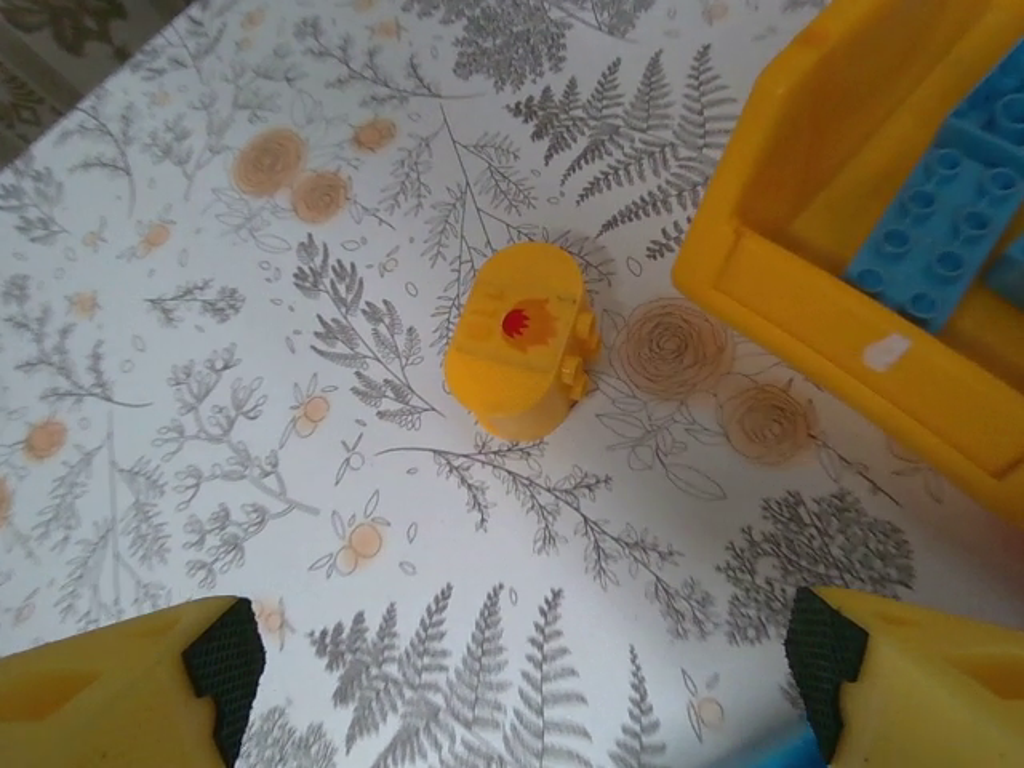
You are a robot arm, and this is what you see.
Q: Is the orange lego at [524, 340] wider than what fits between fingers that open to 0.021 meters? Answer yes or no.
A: Yes.
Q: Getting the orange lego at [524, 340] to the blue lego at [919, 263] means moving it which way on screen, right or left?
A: Right.
